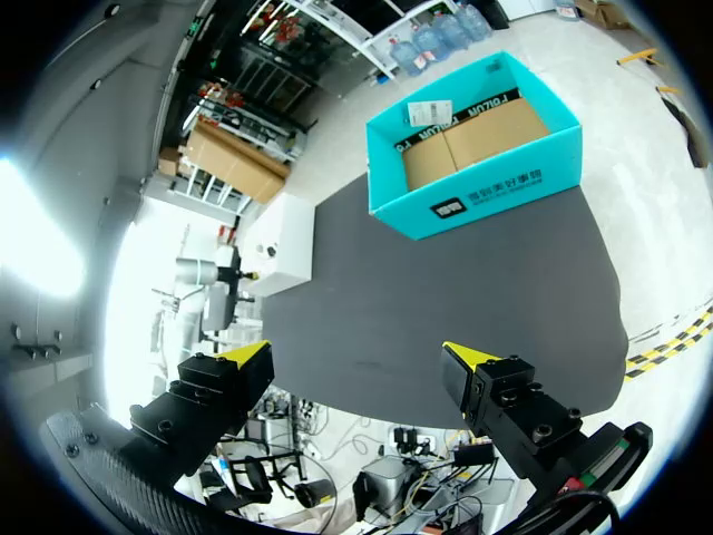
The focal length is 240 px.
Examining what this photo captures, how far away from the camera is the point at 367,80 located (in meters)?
2.579

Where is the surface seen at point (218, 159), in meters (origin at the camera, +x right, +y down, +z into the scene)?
(-2.094, -1.546, 2.893)

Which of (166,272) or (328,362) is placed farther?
(166,272)

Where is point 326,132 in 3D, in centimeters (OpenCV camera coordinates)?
(-41.3, -178.0, 287.3)

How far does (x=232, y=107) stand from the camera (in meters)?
2.524

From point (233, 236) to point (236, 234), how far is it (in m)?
0.158

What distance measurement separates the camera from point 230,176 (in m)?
3.232

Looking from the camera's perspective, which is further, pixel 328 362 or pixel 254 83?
pixel 254 83

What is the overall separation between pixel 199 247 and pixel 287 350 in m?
4.391

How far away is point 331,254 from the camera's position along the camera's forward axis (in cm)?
74.6

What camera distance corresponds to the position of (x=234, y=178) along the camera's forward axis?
3.270m

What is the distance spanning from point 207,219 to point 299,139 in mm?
2767

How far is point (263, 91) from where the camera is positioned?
4.010 meters

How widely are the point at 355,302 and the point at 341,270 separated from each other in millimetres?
119

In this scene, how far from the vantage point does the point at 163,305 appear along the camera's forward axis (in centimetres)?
134.4

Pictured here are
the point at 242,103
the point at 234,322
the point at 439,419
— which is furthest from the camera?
the point at 242,103

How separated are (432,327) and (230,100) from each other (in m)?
3.765

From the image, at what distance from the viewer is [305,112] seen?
388.6 centimetres

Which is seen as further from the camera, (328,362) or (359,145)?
(359,145)

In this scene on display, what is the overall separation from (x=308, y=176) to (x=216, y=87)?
213.4 cm

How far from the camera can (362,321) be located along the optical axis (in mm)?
584

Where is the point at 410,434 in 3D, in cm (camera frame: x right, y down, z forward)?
(27.4, 88.2, 95.3)

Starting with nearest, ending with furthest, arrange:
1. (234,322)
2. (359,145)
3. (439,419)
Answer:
(439,419)
(234,322)
(359,145)
